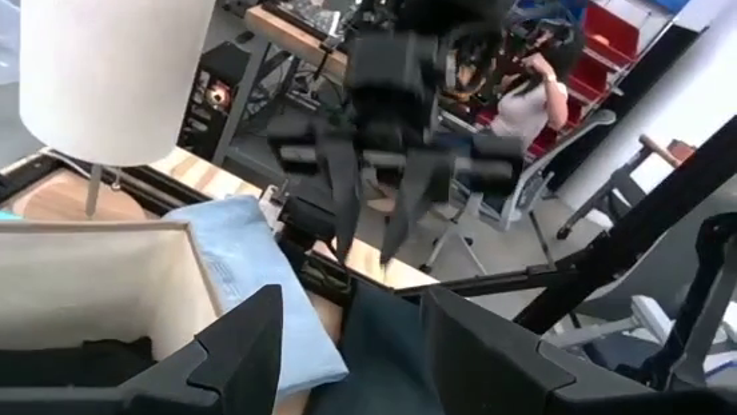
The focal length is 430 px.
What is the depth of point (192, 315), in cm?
34.9
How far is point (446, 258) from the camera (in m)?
2.596
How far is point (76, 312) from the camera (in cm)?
36.4
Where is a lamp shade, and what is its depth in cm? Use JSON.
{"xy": [112, 39], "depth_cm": 36.6}
